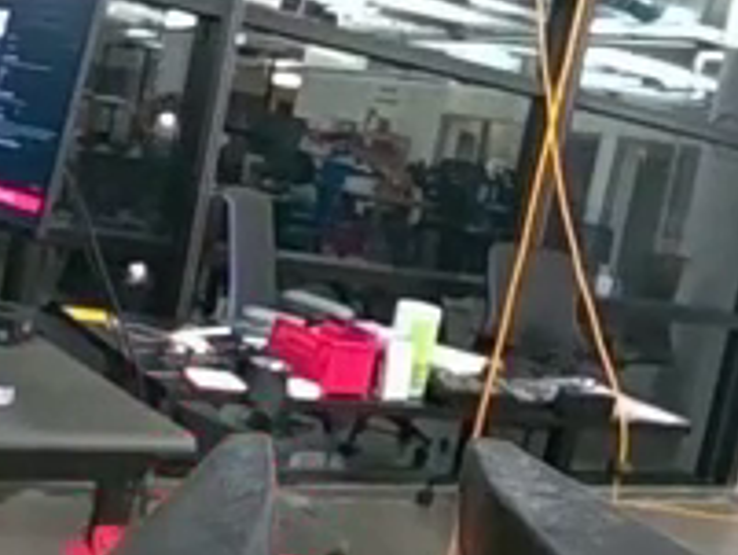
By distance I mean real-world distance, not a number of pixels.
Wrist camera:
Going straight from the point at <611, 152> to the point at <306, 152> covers 1.46 meters.
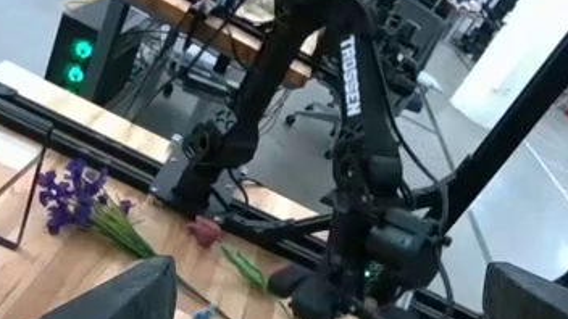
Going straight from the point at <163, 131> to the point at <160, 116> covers 0.14 meters.
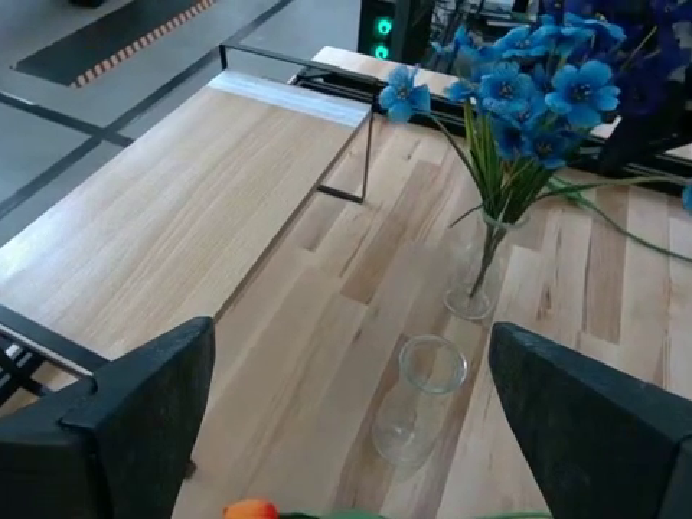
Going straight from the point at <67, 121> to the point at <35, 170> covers 0.37 meters.
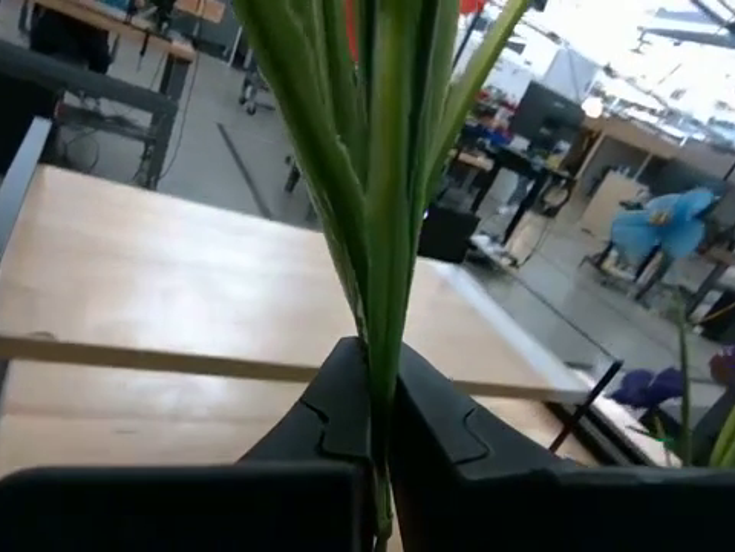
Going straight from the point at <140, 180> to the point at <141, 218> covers 2.71 meters.
